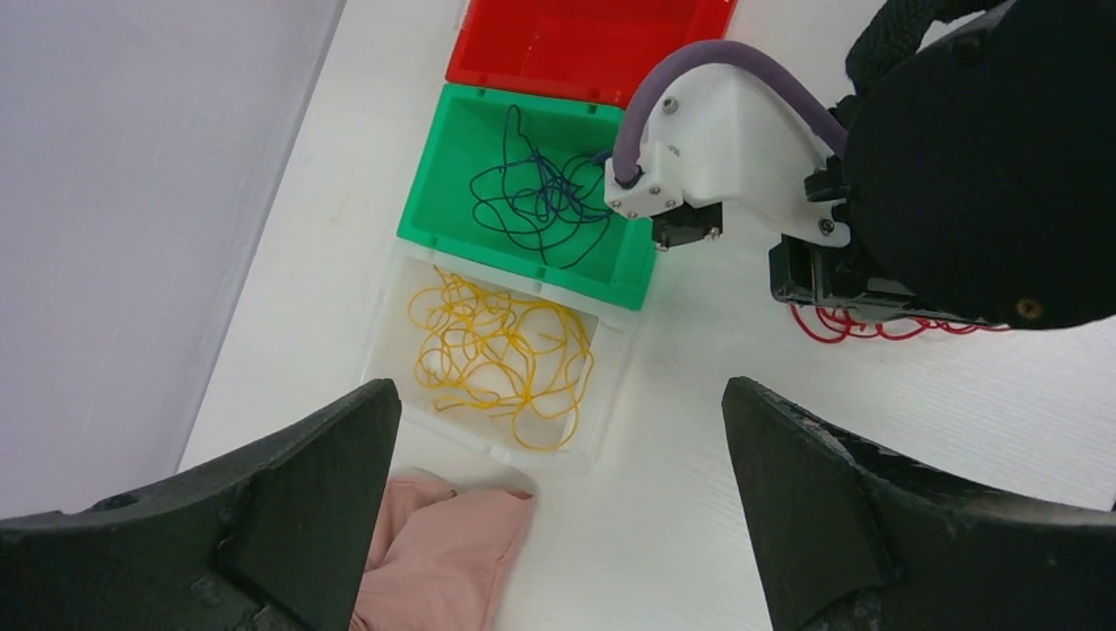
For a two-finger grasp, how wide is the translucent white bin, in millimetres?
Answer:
It's about 118 mm across.
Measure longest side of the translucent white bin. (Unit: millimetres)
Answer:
Approximately 183 mm.
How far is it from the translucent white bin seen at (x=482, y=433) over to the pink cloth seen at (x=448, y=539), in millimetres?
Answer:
92 mm
